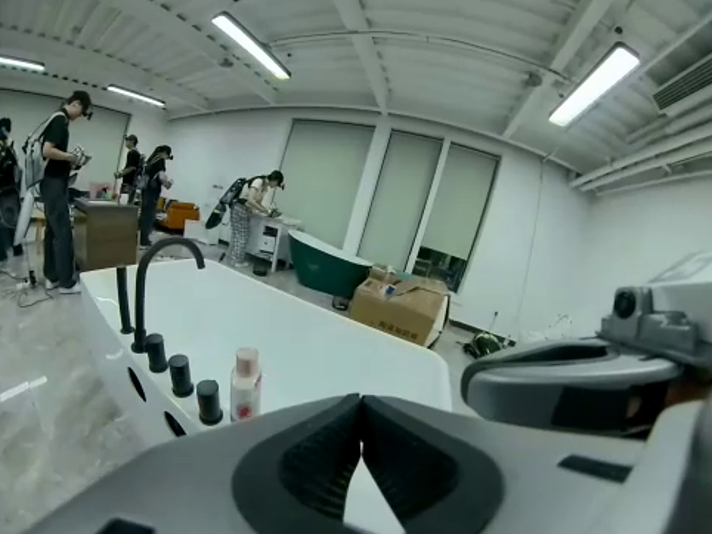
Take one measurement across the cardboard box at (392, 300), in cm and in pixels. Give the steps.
True span ≈ 84.5 cm
Opposite edges: (356, 288), (446, 318)
Span in the image = √((446 - 356)² + (318 - 288)²) = 95 px
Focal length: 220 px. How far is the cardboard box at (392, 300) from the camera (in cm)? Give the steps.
Depth = focal length · true span / span in the image = 220 · 84.5 / 95 = 195.7 cm
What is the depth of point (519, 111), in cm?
193.4
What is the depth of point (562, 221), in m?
2.646
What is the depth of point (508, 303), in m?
3.059
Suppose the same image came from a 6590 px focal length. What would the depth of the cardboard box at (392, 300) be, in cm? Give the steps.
Depth = focal length · true span / span in the image = 6590 · 84.5 / 95 = 5861.6 cm
